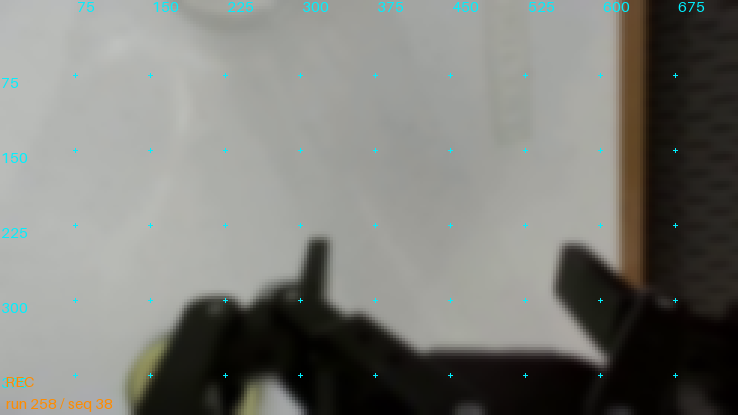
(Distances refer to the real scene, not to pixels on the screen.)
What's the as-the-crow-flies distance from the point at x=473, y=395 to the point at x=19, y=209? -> 224 mm
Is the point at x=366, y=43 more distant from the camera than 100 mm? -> yep
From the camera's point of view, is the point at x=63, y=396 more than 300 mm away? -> nope
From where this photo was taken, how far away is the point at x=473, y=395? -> 73 mm
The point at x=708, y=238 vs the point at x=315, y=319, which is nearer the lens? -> the point at x=315, y=319
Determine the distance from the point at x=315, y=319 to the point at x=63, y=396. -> 203 mm
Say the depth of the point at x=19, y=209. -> 199 mm
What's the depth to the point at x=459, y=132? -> 199 mm
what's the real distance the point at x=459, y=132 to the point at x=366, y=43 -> 59 mm
